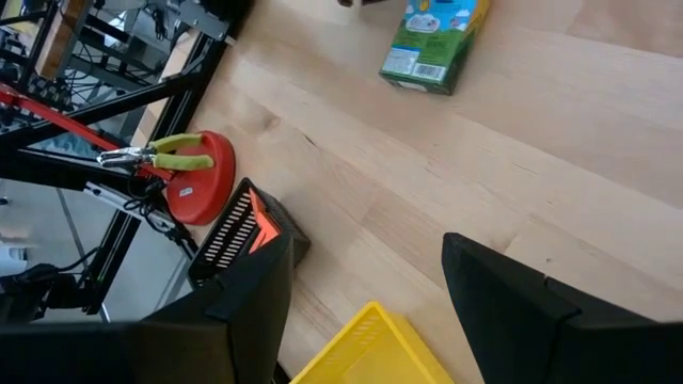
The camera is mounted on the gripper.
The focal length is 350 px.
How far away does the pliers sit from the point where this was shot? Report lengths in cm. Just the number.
45.3
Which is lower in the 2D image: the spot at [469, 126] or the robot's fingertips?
the robot's fingertips
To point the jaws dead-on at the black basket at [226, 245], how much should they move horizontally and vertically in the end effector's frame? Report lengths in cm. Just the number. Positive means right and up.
[-15.6, -16.6]
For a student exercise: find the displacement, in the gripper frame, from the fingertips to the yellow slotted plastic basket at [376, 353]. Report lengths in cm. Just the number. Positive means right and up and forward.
[2.2, -19.7, 15.0]
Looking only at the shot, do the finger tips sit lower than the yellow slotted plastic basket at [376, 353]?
no
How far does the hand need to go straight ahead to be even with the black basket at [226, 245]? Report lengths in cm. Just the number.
29.4
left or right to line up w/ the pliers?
left
